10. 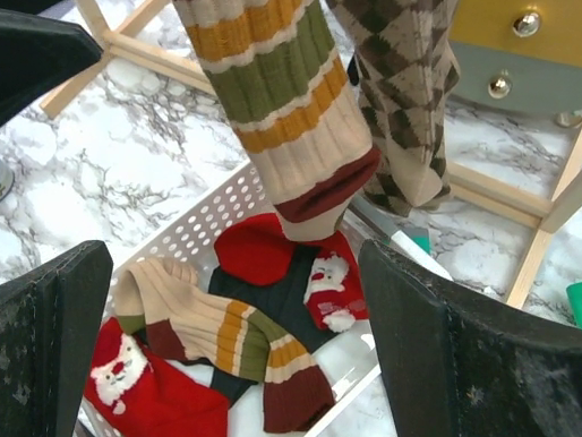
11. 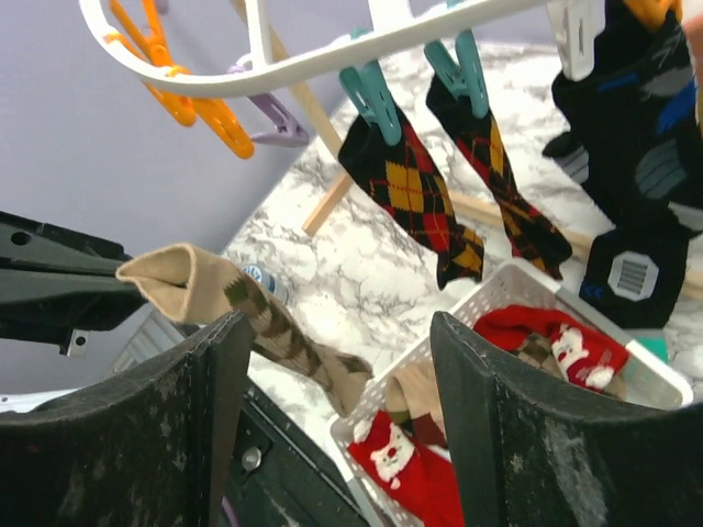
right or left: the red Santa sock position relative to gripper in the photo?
right

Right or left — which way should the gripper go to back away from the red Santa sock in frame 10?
right

